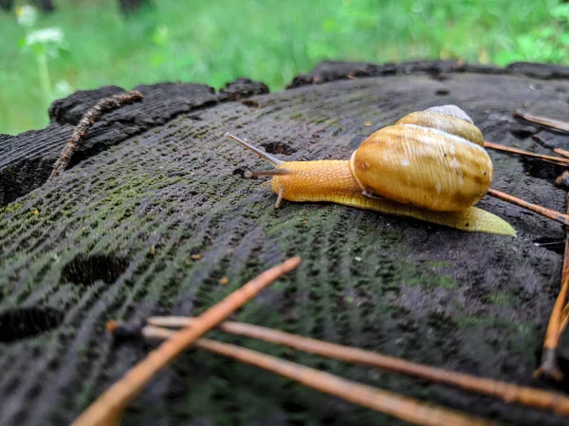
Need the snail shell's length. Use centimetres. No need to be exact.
2 cm
